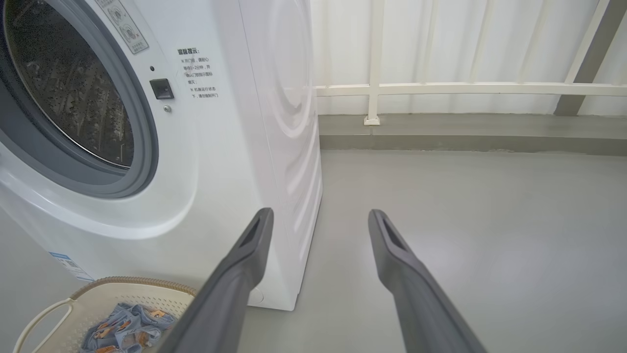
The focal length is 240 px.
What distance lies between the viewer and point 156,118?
286 mm

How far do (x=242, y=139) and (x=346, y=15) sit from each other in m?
0.838

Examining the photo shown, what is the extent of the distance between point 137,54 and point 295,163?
275mm

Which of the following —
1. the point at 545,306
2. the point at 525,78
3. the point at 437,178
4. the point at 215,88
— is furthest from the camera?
the point at 525,78

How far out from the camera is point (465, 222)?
2.125 ft

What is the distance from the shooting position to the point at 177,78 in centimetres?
23.4

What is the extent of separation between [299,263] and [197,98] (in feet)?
1.269

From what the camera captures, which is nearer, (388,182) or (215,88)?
(215,88)

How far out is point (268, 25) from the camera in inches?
11.36

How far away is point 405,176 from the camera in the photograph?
32.99 inches

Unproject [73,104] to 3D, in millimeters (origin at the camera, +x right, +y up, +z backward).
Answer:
(-481, 144, -456)

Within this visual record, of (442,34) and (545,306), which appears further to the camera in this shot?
(442,34)

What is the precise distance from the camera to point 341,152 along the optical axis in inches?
39.51

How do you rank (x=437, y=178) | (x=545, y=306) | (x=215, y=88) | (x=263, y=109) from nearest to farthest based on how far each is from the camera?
(x=215, y=88) < (x=263, y=109) < (x=545, y=306) < (x=437, y=178)

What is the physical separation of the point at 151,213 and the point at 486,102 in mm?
1280

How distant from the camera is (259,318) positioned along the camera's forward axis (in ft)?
1.603

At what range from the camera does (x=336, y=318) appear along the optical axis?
47.4 cm

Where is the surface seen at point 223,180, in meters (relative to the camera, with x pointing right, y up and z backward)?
(-0.113, -0.006, -0.300)

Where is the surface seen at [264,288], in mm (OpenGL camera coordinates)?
(-89, -204, -433)

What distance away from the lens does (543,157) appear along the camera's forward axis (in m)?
0.861

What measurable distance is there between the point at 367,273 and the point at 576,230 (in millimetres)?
564

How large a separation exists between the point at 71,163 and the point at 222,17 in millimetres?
420

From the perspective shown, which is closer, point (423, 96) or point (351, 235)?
point (351, 235)
